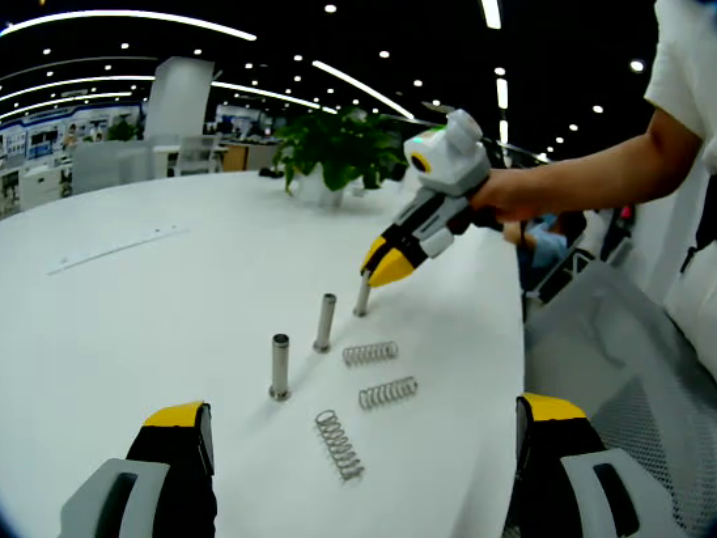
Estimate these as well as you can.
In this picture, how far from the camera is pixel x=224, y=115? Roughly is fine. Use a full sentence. Looking through the camera, pixel x=224, y=115 is about 500 cm away.
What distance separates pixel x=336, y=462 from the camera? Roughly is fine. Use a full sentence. The distance between the lens and pixel x=336, y=462 is 15 cm.
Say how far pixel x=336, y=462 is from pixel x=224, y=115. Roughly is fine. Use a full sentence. The estimated distance from pixel x=224, y=115 to pixel x=336, y=462 is 672 cm.
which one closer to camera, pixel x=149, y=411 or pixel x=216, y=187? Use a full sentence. In this photo, of pixel x=149, y=411 and pixel x=216, y=187, the one closer to the camera is pixel x=149, y=411.
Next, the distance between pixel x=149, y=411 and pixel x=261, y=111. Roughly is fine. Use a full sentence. Pixel x=149, y=411 and pixel x=261, y=111 are 682 cm apart.
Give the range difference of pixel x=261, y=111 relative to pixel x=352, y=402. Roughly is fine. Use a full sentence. Relative to the camera, pixel x=261, y=111 is deeper than pixel x=352, y=402 by 522 cm.
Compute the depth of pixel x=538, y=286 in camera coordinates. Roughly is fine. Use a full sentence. Measured from the camera, pixel x=538, y=286 is 103 cm away.
